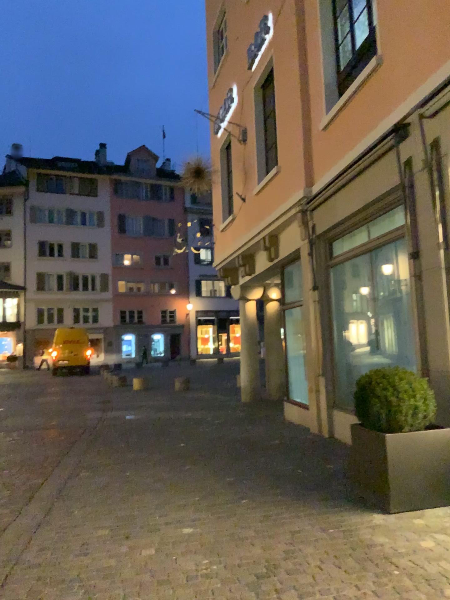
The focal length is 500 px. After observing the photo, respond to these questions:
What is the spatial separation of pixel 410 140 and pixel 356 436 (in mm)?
2681

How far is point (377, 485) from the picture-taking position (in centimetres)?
388

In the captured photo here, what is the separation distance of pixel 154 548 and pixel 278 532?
2.81ft

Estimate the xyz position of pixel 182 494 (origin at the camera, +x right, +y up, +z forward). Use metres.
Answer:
(-0.37, -1.81, 4.49)

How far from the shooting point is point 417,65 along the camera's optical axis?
444cm

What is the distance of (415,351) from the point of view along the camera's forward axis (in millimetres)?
4684

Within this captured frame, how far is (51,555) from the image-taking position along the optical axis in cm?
332

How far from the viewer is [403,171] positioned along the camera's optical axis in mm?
4691

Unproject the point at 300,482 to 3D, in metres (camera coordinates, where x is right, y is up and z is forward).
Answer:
(0.70, -1.75, 4.63)

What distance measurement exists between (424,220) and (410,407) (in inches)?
67.1

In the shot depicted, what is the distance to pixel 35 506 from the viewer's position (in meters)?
4.35

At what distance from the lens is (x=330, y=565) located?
2.92m

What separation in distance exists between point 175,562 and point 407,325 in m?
2.99

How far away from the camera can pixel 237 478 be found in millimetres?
4930

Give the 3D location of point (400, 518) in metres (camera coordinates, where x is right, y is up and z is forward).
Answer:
(1.27, -1.61, 3.58)

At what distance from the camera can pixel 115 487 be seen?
482 centimetres
